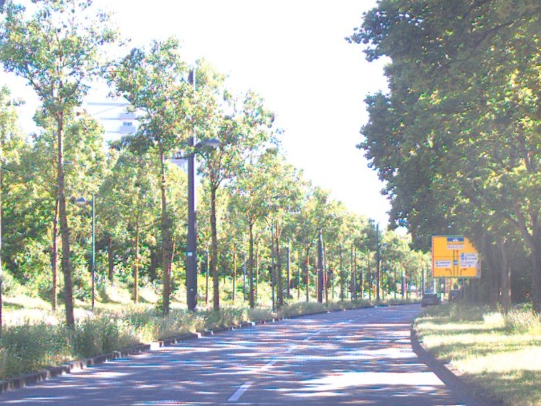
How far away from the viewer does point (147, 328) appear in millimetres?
28570

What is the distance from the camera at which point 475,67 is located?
23442 mm

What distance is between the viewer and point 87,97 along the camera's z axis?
25589 millimetres

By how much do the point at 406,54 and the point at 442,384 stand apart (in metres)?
5.11

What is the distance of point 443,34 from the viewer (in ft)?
62.3

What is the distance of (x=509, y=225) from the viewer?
135 ft

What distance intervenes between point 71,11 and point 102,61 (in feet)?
3.95

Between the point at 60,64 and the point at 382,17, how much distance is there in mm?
8925

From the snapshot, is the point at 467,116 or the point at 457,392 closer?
the point at 457,392

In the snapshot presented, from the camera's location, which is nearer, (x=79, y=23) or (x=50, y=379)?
(x=50, y=379)

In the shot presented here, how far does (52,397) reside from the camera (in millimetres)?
15674

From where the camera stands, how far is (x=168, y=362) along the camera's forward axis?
22799mm

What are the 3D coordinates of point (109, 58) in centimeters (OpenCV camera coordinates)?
(-347, -295, 2539)

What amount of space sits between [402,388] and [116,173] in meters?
55.1

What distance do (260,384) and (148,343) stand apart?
10.4 metres

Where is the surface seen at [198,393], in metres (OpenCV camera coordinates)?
(-1.01, 2.55, 16.19)

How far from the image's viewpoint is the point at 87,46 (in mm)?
24402

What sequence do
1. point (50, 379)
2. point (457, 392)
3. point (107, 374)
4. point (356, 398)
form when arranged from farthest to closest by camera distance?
point (107, 374)
point (50, 379)
point (457, 392)
point (356, 398)

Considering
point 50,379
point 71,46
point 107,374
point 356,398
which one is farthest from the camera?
point 71,46

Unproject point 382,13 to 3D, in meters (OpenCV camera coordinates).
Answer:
(1.84, -2.96, 19.23)

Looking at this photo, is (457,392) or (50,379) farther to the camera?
(50,379)

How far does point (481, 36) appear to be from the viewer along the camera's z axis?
2049 cm

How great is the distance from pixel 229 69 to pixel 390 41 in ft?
90.3
